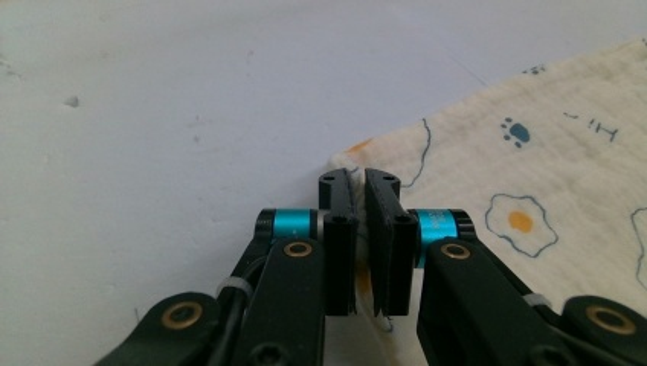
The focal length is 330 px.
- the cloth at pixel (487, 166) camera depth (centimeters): 14
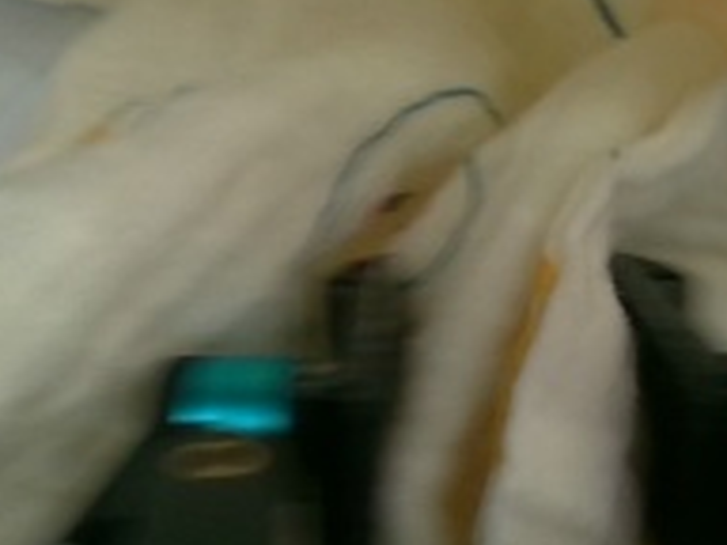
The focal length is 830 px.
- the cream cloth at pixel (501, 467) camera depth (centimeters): 8
